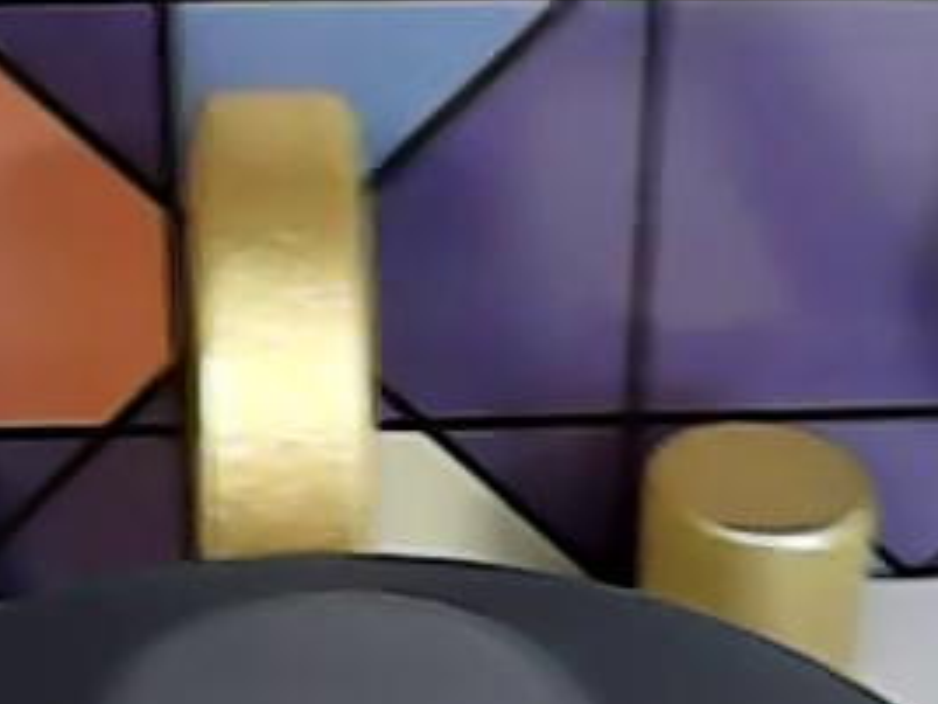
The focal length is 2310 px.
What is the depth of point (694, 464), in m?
0.254
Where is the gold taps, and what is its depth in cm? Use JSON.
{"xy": [281, 327], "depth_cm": 18.5}
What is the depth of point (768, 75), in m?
0.252
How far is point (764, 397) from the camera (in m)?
0.275
